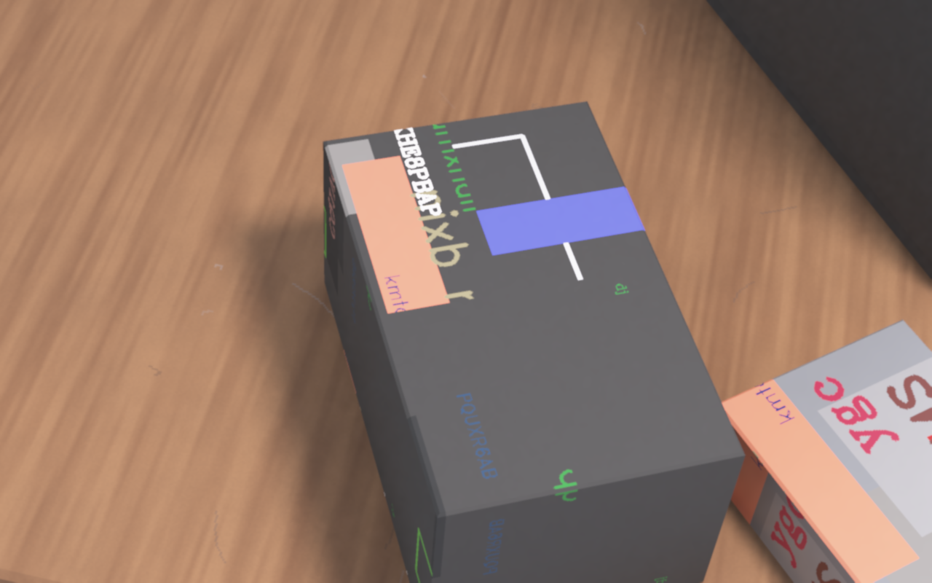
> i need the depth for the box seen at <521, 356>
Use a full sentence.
The estimated depth of the box seen at <521, 356> from the camera is 43 cm.
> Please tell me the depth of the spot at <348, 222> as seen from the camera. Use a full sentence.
In this image, the depth of the spot at <348, 222> is roughly 46 cm.
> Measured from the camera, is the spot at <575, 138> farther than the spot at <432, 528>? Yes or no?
yes
